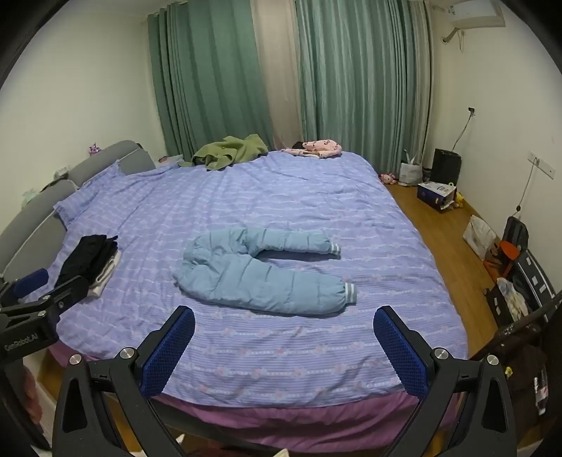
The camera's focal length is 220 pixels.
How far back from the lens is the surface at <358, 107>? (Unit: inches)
77.3 in
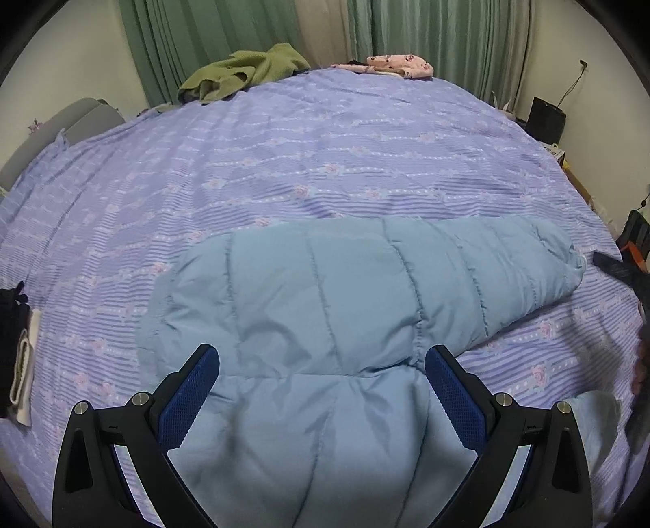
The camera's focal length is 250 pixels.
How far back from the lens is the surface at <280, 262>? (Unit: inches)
7.3 in
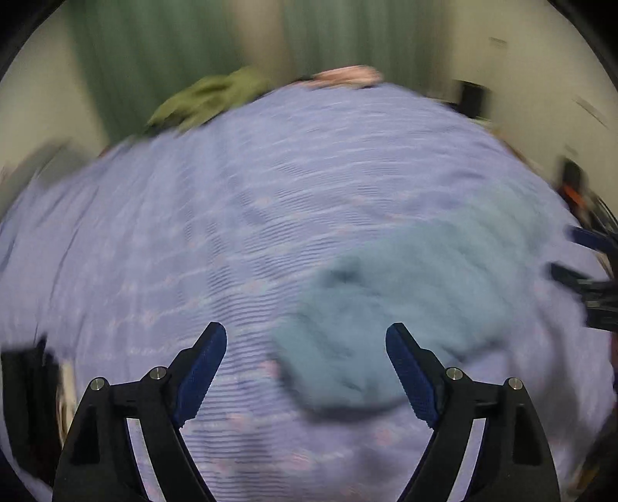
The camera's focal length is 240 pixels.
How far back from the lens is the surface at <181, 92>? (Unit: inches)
32.2 in
